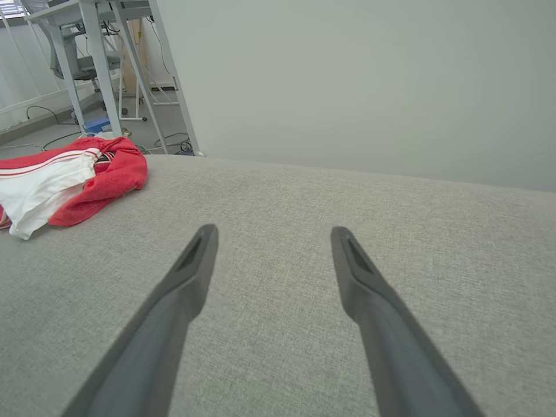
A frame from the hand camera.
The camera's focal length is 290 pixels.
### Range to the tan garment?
The camera can't see the tan garment from here.

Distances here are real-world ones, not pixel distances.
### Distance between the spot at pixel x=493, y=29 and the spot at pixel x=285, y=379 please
The distance of the spot at pixel x=493, y=29 from the spot at pixel x=285, y=379 is about 53.7 cm.

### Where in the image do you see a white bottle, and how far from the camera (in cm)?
I can't spot any white bottle.

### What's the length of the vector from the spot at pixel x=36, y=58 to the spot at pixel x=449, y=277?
In the real scene, the spot at pixel x=36, y=58 and the spot at pixel x=449, y=277 are separated by 354.0 cm, point to point.

